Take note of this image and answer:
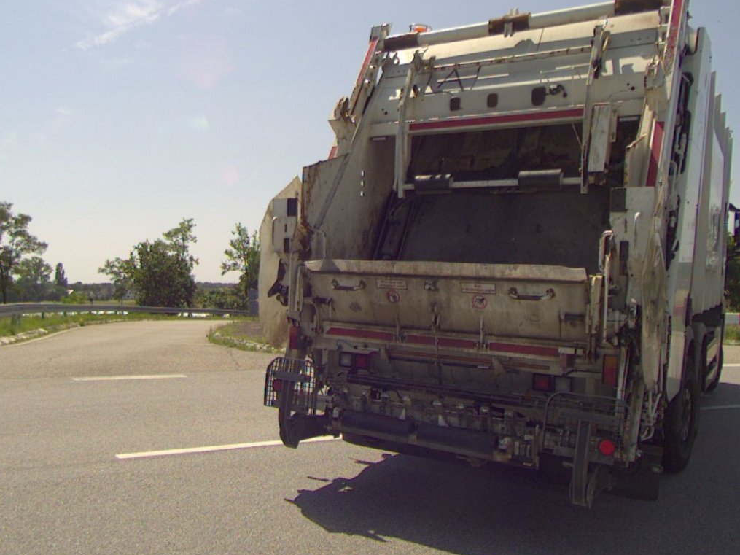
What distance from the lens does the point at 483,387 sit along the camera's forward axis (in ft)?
15.6

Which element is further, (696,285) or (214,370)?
(214,370)

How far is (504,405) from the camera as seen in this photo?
4.83 meters

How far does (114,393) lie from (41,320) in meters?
15.5

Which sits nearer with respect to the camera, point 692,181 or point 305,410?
point 305,410

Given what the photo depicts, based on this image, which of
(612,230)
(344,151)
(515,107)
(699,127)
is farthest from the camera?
(699,127)

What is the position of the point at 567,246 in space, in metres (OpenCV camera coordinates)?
(1.38, -0.21, 5.42)

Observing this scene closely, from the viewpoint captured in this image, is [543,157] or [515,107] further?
[543,157]

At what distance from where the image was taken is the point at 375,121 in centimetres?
580

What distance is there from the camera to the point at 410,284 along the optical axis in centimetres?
448

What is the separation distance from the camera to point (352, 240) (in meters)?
5.89

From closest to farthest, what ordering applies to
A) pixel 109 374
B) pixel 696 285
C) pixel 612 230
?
pixel 612 230, pixel 696 285, pixel 109 374

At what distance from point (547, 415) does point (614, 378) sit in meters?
0.48

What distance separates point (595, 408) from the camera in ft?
13.3

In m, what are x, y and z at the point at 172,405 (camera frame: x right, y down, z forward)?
(-2.17, 1.35, 7.63)

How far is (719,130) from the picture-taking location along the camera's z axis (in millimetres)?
9622

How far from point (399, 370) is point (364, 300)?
62 centimetres

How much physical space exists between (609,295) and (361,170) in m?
2.59

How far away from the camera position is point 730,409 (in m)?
9.32

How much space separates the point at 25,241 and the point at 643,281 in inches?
1568

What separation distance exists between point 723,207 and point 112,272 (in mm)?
47555

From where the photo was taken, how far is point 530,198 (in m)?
5.71

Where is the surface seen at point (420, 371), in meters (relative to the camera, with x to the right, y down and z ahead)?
(0.32, 0.61, 4.94)
